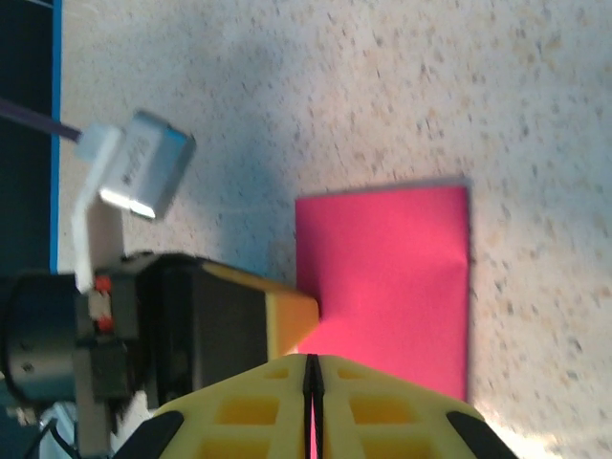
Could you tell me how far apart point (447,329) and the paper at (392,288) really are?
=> approx 0.029 m
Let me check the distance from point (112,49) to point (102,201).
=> roughly 0.303 m
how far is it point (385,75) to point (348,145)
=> Around 0.036 m.
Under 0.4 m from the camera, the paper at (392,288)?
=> Yes
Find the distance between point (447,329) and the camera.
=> Point (447,329) sits about 0.153 m away.
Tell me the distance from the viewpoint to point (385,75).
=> Point (385,75) sits about 0.167 m away.
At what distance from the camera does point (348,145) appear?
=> Estimated at 0.183 m.
